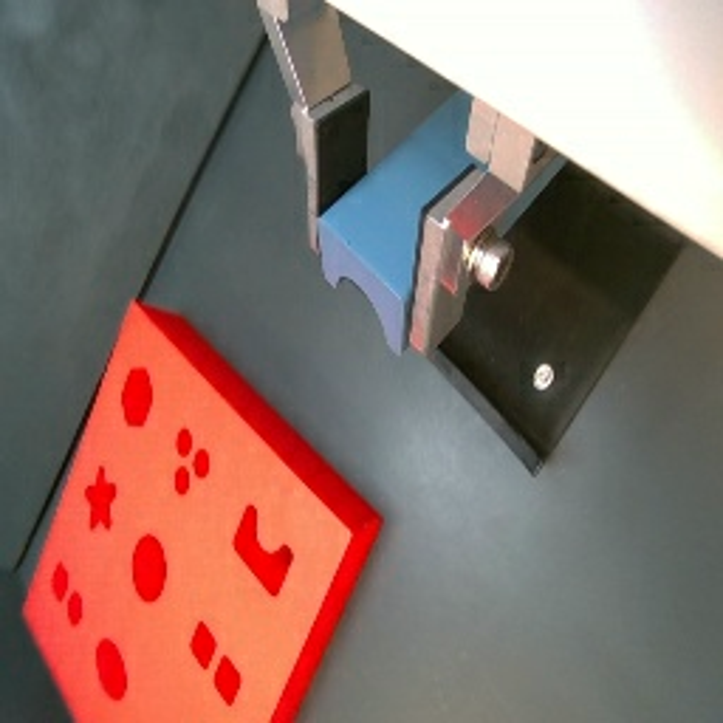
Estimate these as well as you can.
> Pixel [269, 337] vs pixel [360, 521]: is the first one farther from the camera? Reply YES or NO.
YES
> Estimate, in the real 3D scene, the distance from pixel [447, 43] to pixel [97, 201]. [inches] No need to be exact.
15
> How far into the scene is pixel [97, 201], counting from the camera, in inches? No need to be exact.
15
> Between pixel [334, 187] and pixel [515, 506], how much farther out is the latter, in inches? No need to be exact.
4
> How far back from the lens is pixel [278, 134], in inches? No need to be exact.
14
